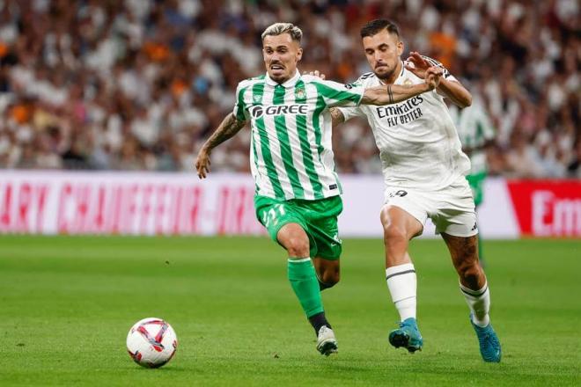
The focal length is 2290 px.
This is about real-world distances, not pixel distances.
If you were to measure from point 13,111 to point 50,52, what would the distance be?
2963 millimetres

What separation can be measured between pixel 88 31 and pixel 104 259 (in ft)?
52.6

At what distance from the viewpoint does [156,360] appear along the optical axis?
15195mm

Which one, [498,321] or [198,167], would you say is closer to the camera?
[198,167]

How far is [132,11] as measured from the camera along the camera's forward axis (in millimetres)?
52062

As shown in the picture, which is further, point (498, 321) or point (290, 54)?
point (498, 321)

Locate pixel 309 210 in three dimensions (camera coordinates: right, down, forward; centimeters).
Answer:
(14, 13, 1723)

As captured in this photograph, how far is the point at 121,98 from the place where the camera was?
4887cm

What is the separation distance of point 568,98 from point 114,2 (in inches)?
440

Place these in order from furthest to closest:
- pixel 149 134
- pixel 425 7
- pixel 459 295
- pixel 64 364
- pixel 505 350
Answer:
1. pixel 425 7
2. pixel 149 134
3. pixel 459 295
4. pixel 505 350
5. pixel 64 364

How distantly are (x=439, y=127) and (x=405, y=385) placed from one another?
363 centimetres

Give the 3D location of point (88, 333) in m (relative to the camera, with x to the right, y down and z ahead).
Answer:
(-1.66, 1.16, 18.87)

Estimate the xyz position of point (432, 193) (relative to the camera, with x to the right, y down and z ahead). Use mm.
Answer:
(1055, -3, 17016)

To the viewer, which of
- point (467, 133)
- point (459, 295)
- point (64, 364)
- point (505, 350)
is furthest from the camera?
point (467, 133)

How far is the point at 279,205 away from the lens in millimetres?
16969

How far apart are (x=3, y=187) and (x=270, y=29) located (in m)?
27.3

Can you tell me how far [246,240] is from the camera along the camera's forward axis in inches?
1745

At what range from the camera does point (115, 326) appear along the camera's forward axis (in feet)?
65.5

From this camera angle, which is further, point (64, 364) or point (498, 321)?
point (498, 321)

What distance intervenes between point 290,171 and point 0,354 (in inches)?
104

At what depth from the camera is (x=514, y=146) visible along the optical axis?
5241 cm

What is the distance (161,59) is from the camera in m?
50.9

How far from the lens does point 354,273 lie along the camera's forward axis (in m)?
32.4
